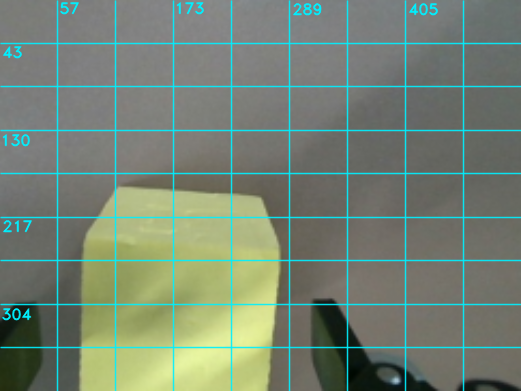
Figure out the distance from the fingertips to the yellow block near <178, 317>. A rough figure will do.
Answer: 0.02 meters
